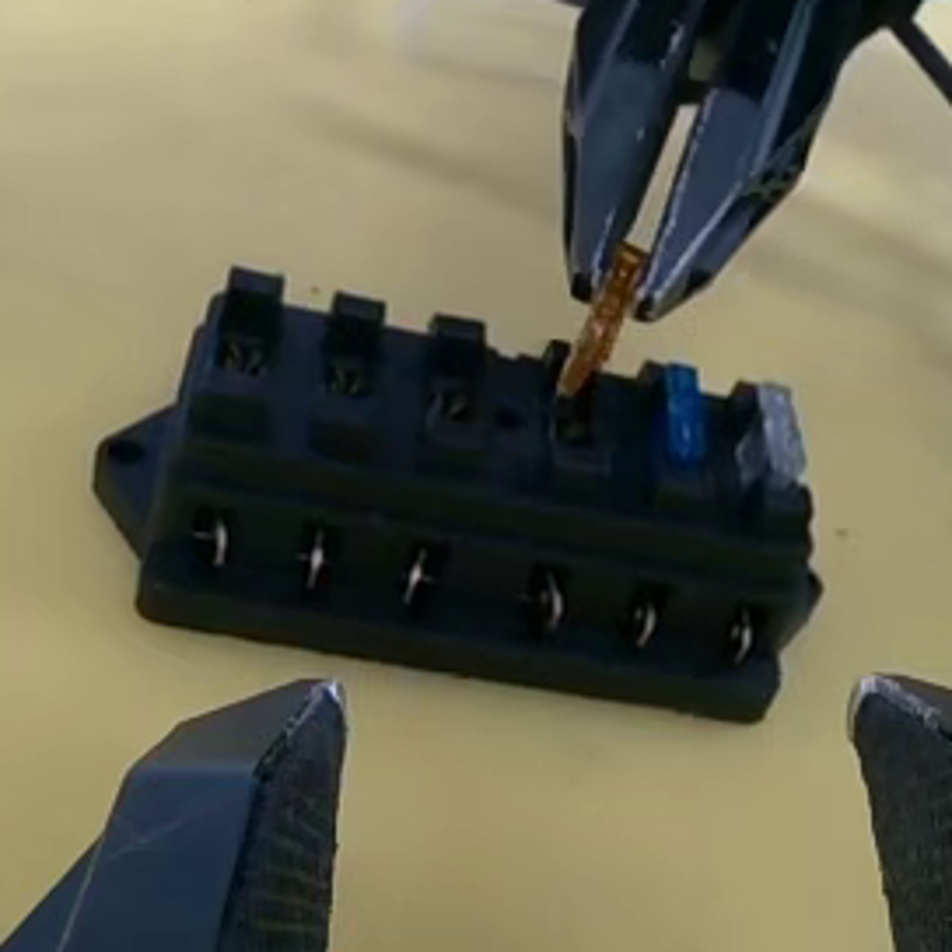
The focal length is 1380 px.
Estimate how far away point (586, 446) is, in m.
0.194
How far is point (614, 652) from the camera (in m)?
0.199
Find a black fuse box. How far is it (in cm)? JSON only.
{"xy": [365, 488], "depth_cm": 18.9}
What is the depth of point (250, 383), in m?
0.192
